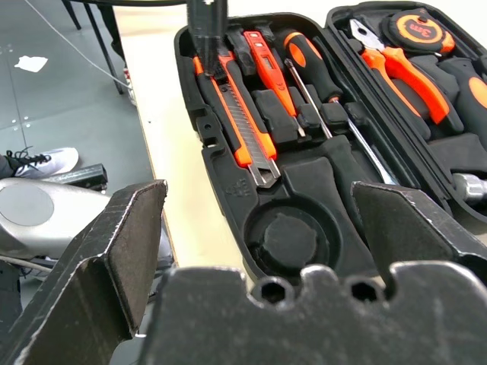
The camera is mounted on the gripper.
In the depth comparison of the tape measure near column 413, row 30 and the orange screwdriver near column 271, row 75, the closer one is the orange screwdriver.
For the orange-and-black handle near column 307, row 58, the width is 2.2cm.
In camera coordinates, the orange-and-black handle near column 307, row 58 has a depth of 25.9cm.
